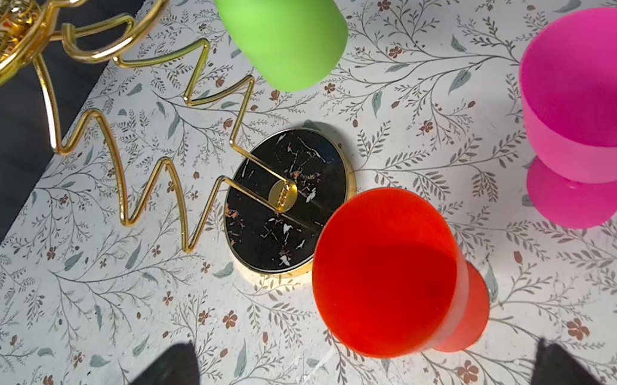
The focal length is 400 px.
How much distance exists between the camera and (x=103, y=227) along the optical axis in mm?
601

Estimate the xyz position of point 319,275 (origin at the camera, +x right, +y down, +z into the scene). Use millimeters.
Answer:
(8, 43, 239)

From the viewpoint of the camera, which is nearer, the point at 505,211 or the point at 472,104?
the point at 505,211

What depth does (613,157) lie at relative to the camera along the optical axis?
0.18 m

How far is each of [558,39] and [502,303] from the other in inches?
8.15

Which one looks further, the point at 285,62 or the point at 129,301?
the point at 129,301

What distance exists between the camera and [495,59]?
392mm

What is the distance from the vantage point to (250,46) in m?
0.29

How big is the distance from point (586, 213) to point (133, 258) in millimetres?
510

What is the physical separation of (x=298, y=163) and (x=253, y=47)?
0.584 feet

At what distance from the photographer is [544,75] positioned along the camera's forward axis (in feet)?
0.75

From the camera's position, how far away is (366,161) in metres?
0.43

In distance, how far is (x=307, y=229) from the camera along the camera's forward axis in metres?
0.42

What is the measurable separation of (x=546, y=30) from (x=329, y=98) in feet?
0.98

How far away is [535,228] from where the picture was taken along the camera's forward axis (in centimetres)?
33.0

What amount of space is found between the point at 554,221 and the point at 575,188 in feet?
0.11

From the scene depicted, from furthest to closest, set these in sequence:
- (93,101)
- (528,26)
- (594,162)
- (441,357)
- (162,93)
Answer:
(93,101) > (162,93) > (528,26) > (441,357) > (594,162)

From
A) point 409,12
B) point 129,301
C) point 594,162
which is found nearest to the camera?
point 594,162

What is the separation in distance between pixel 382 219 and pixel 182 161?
0.38m

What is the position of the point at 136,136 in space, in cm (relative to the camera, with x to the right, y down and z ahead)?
(-24.9, -8.2, 63.5)

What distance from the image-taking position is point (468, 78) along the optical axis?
40.1cm

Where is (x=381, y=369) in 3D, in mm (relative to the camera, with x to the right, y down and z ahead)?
(65, 141, 364)

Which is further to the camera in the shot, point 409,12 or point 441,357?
point 409,12
